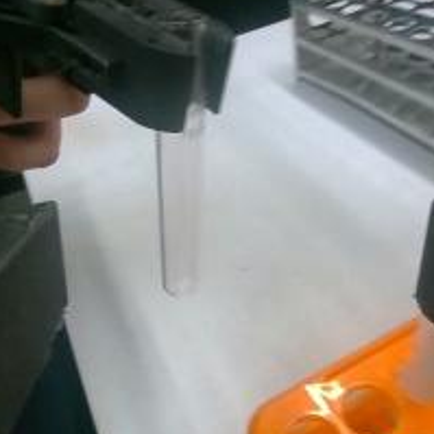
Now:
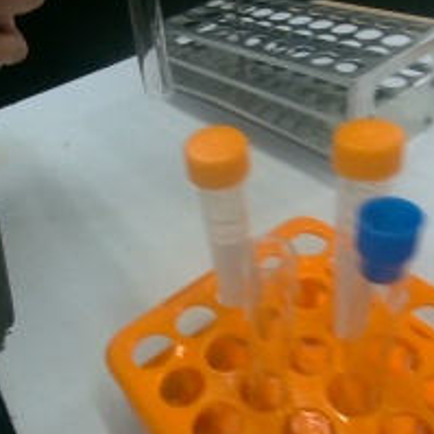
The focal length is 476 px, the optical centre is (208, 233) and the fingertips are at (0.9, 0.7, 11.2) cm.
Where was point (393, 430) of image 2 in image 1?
out of view
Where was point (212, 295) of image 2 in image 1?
[392, 380]
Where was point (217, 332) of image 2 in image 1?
out of view
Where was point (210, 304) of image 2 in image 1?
[389, 390]
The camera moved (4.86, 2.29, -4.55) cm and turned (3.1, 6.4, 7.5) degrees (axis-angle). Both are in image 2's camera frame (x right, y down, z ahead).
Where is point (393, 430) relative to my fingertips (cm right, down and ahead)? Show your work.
Match in image 1: out of view, so can't triangulate
Estimated depth ≈ 15.9 cm
Right of the camera = (x − centre x) × depth / focal length = (393 − 208) × 15.9 / 476 = 6.2 cm
Down from the camera = (y − centre y) × depth / focal length = (430 − 233) × 15.9 / 476 = 6.6 cm
From the fingertips = (right, down, depth) − fingertips = (6.2, 6.6, 15.9) − (0.9, 0.7, 11.2) = (5.3, 5.9, 4.7) cm
Between the fingers? no
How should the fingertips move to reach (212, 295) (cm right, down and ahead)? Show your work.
Match in image 1: (392, 380)
Lens distortion: small
Without the rotation = (392, 380) rotated by (-3.1, -6.4, -7.5) degrees = (354, 381)
Disparity in x = 354 − 212 = 142 px
Pixels from centre = 354 − 208 = 146 px
Depth = (focal length × move right − pixels from centre × move ahead) / disparity = (476 × 4.86 − 146 × (-4.55)) / 142 = (2313.36 − (-664.3)) / 142 = 2977.66 / 142 = 21.0 cm
Right of the camera = (x − centre x) × depth / focal length = (212 − 208) × 21.0 / 476 = 0.2 cm
Down from the camera = (y − centre y) × depth / focal length = (295 − 233) × 21.0 / 476 = 2.7 cm
From the fingertips = (right, down, depth) − fingertips = (0.2, 2.7, 21.0) − (0.9, 0.7, 11.2) = (-0.7, 2.0, 9.8) cm
Between the fingers? no
